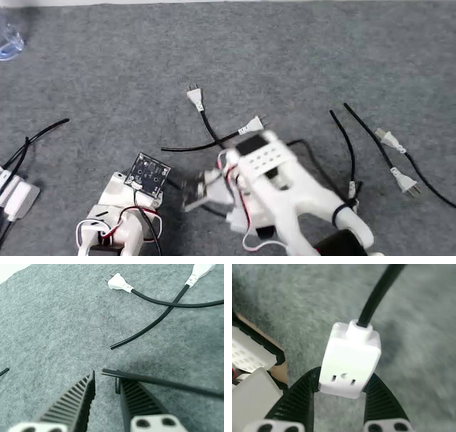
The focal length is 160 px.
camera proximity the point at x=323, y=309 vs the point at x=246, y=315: the point at x=323, y=309
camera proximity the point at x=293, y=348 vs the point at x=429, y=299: the point at x=429, y=299
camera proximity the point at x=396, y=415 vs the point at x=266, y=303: the point at x=396, y=415
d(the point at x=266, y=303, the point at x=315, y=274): 56 millimeters
